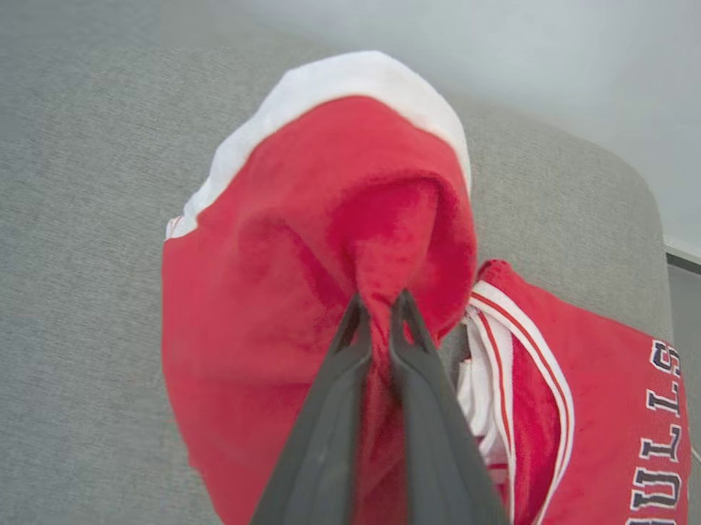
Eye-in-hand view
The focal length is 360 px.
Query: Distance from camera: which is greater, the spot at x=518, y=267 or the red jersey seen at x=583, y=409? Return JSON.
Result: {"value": "spot at x=518, y=267"}
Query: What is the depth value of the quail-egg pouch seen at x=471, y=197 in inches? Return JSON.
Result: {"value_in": null}
